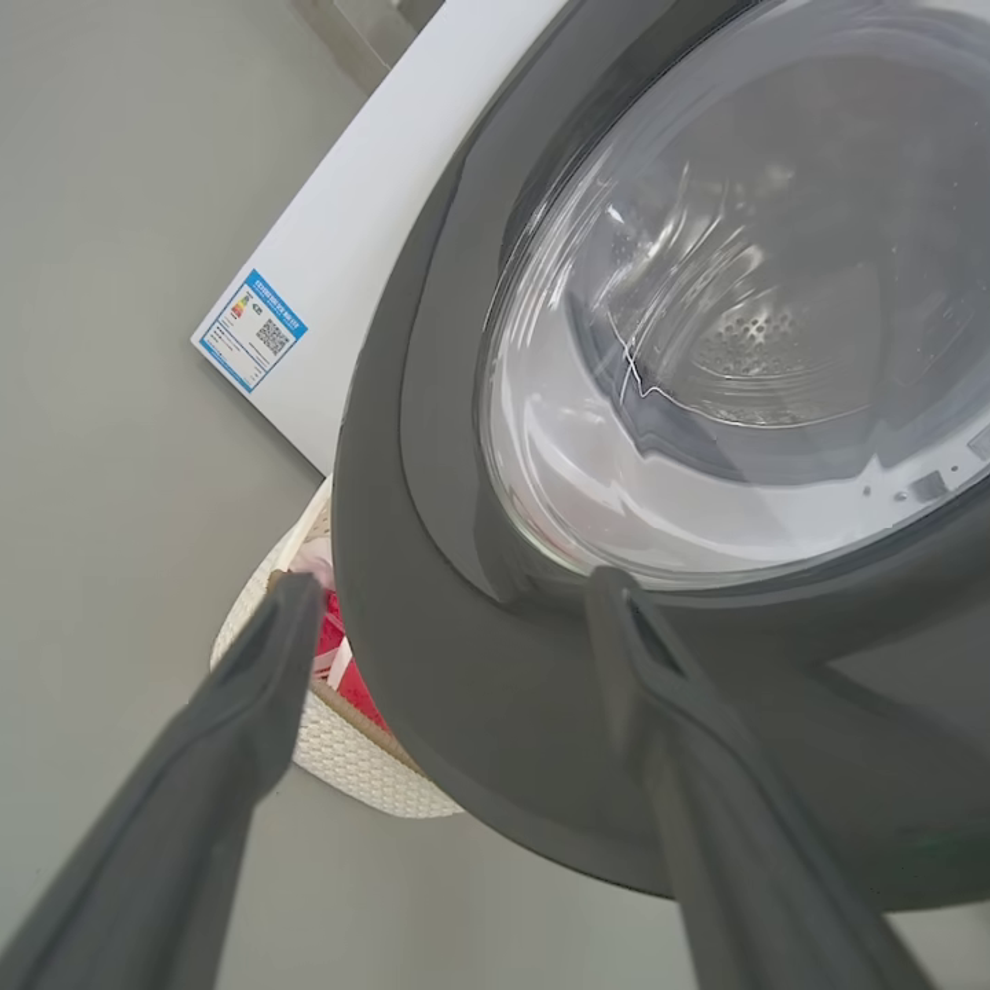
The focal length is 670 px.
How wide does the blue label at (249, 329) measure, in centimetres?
7.4 centimetres
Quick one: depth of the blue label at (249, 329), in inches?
25.3 inches
